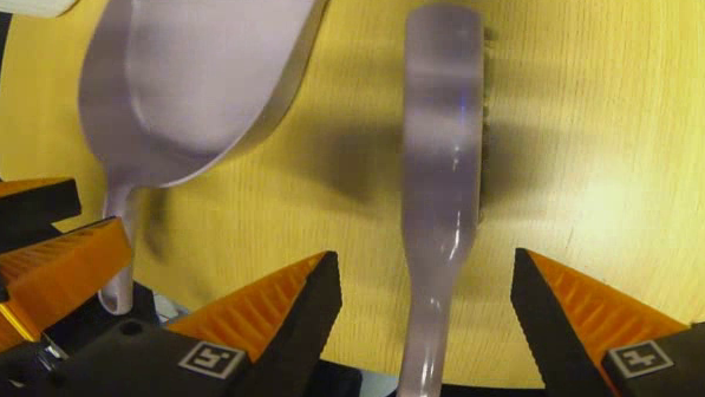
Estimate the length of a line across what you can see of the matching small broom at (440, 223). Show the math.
Physical size ≈ 3.2 cm
Opposite edges: (402, 222), (476, 224)
Size in the image = √((476 − 402)² + (224 − 222)²) = 74 px
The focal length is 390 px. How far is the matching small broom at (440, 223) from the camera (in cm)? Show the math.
Depth = focal length × physical size / size in the image = 390 × 3.2 / 74 = 16.9 cm
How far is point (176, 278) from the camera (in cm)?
27.0
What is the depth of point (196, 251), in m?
0.259
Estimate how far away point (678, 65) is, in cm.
17.2
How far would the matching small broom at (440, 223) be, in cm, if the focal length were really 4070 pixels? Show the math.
Depth = focal length × physical size / size in the image = 4070 × 3.2 / 74 = 176.0 cm
